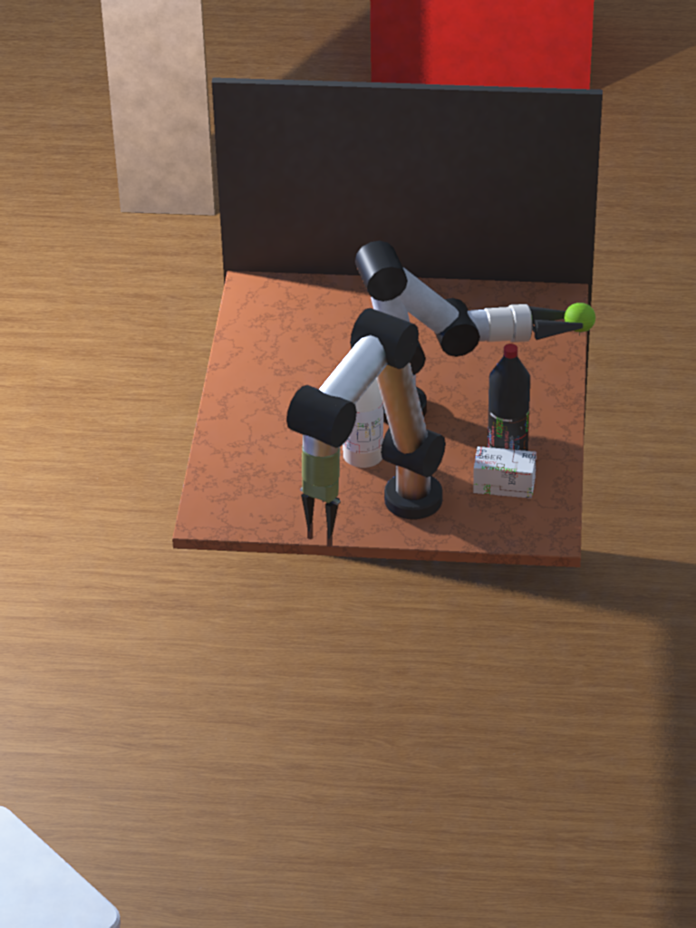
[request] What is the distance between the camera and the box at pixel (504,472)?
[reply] About 5.42 m
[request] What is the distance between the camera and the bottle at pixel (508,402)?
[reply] About 5.39 m
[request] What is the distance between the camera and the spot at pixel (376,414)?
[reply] About 5.46 m
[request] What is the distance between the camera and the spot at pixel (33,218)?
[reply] About 7.77 m
